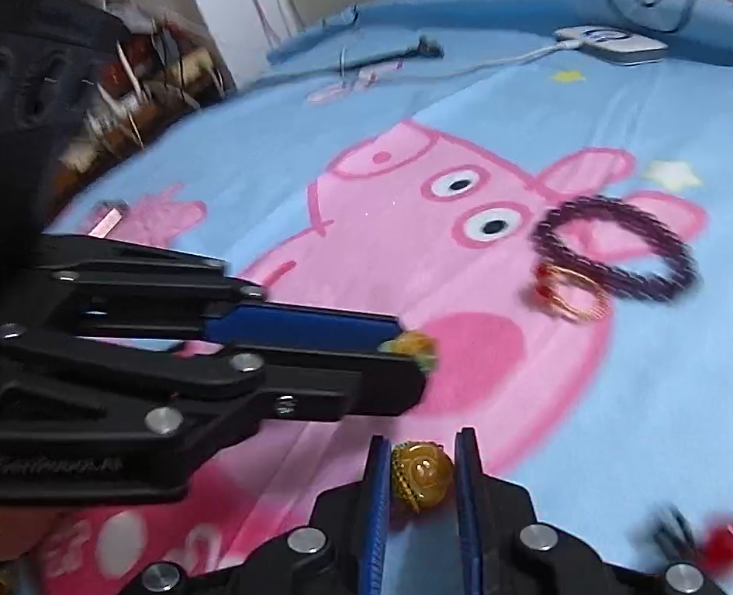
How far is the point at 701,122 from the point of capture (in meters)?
0.205

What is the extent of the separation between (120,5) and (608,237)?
110.0 cm

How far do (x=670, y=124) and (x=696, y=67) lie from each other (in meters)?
0.110

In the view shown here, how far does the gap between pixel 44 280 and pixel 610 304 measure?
0.586 feet

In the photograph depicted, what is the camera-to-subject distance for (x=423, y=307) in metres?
0.177

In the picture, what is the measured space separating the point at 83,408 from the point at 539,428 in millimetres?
115

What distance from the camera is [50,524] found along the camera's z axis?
163 mm

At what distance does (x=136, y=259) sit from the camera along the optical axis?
14.7cm

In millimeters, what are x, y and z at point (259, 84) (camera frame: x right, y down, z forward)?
(-135, -260, 534)

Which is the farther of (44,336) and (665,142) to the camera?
(665,142)

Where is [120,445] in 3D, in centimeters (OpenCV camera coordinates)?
(-4.4, 2.5, 7.3)

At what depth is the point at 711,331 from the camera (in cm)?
12.2

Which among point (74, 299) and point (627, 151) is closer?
point (74, 299)

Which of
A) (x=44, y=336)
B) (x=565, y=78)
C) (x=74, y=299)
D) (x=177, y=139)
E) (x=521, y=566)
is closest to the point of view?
(x=521, y=566)

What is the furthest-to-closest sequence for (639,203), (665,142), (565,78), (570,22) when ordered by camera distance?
(570,22) > (565,78) > (665,142) > (639,203)

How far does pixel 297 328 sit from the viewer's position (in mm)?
134

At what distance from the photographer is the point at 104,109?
0.699m

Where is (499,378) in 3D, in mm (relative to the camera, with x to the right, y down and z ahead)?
(41, 25, 142)

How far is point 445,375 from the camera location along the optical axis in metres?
0.151

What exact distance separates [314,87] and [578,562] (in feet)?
1.538

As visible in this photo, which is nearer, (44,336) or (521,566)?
(521,566)

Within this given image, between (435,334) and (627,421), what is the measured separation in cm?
7.2

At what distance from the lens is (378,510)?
8.6cm
